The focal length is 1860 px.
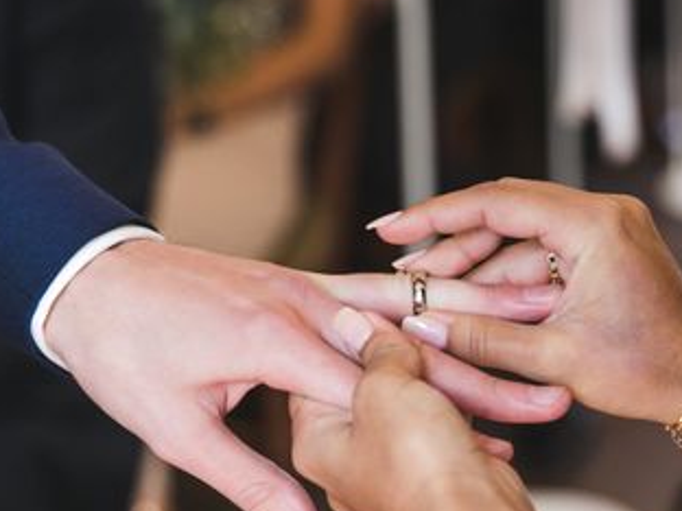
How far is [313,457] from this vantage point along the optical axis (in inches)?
43.5

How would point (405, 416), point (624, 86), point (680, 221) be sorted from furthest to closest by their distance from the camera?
point (680, 221) > point (624, 86) > point (405, 416)

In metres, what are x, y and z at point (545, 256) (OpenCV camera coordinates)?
(0.14, 0.00, 1.24)

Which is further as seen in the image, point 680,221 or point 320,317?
point 680,221

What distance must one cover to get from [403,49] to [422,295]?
6.85ft

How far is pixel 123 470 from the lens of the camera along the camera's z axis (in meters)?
2.28

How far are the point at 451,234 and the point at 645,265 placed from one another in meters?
0.14

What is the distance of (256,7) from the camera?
311 cm

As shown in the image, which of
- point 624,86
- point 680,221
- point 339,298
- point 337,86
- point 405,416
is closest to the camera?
point 405,416

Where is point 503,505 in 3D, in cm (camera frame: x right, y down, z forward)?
(9, 13, 98)

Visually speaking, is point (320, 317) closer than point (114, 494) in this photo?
Yes

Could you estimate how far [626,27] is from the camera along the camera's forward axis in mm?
3869

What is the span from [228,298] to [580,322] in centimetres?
24

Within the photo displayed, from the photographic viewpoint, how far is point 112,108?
7.42ft

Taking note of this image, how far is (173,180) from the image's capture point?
3169mm

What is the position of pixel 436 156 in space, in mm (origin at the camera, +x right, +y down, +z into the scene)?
(191, -199, 3735)

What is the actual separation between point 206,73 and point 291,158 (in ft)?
0.78

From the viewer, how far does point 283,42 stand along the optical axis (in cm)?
314

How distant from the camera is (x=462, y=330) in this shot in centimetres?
123

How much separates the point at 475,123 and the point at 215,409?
2.77 metres

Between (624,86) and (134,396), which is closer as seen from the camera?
(134,396)

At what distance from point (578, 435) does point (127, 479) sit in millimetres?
1319

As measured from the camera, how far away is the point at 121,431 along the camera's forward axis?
7.40 feet
